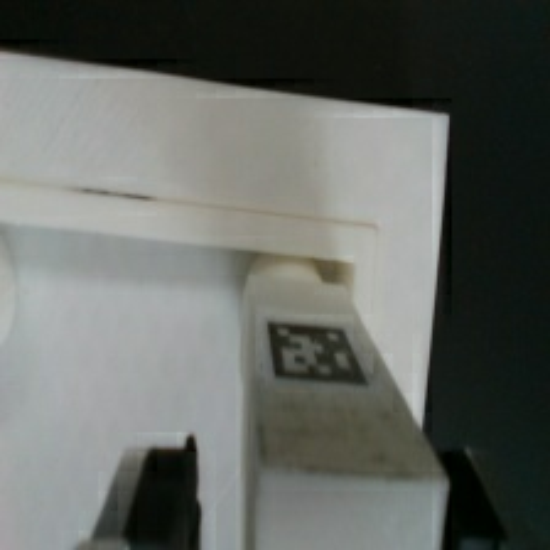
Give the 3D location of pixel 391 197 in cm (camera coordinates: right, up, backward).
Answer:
(3.5, 1.3, -12.0)

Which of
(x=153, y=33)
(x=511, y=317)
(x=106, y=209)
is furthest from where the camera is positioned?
(x=511, y=317)

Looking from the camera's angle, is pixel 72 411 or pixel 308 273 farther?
pixel 72 411

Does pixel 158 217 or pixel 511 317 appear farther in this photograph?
pixel 511 317

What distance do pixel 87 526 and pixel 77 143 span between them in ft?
0.30

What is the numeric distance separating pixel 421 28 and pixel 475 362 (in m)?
0.08

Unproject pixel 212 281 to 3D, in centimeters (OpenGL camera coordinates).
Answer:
(-2.5, -0.2, -14.5)

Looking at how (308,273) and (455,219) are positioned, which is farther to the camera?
(455,219)

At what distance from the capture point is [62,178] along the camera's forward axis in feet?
0.37

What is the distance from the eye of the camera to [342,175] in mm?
117

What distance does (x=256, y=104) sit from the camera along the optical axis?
0.11m

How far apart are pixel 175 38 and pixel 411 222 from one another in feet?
0.28

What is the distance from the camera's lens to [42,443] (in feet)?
0.49

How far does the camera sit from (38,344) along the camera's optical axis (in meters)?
0.14

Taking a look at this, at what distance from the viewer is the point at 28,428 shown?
0.15 m

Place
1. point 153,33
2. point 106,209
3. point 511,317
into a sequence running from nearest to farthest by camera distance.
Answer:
point 106,209 < point 153,33 < point 511,317

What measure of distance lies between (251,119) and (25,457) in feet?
0.38

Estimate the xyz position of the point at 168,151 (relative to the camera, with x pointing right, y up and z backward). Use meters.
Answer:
(-0.032, 0.020, -0.113)

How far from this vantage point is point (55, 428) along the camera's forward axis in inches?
5.82

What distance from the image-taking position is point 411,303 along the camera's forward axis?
12.4 centimetres

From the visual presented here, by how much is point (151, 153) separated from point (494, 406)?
0.15 meters

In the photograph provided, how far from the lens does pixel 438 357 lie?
6.24 inches
